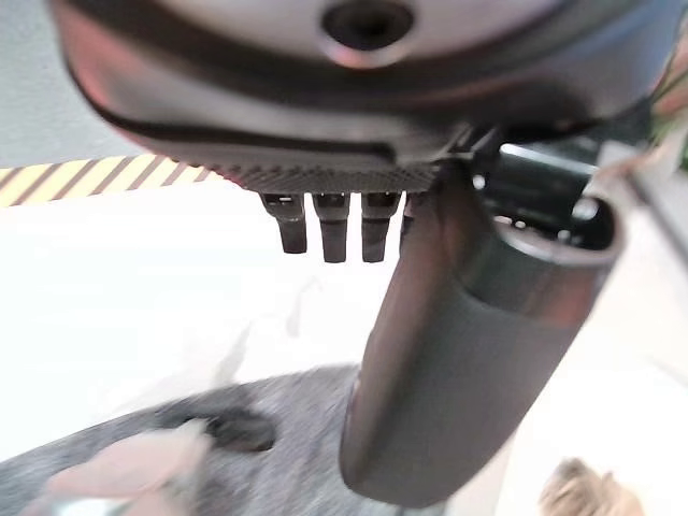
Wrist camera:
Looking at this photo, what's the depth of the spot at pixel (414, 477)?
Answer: 3.9 inches
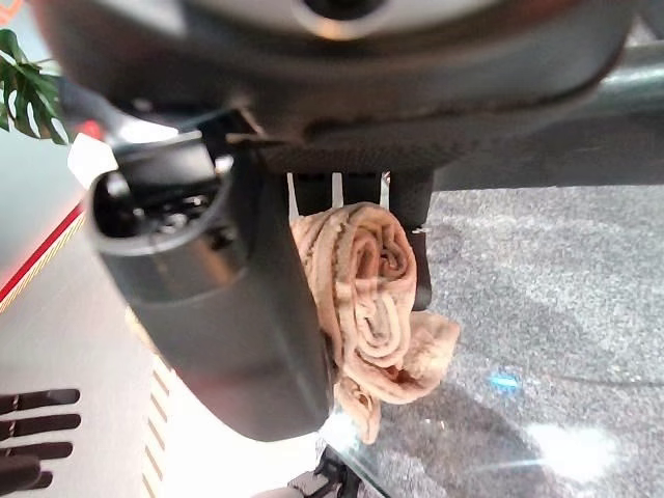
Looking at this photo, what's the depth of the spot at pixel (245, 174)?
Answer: 2.4 inches
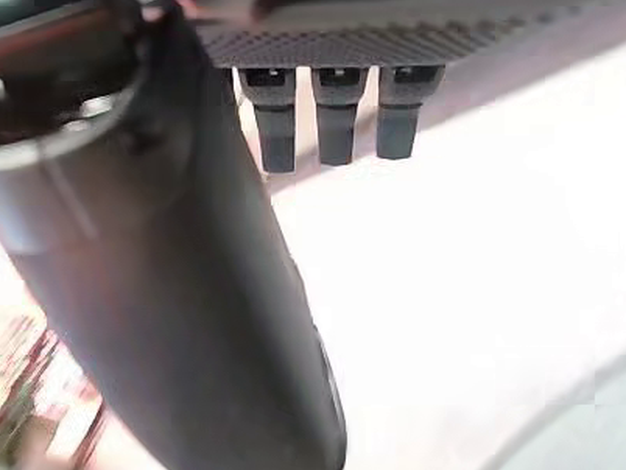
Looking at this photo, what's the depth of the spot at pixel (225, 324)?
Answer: 3.0 inches
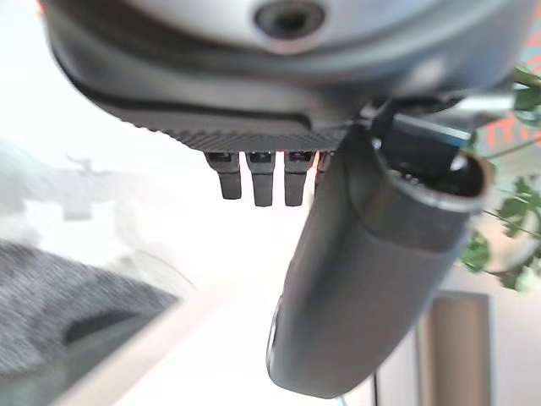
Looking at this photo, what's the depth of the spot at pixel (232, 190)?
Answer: 5.9 inches
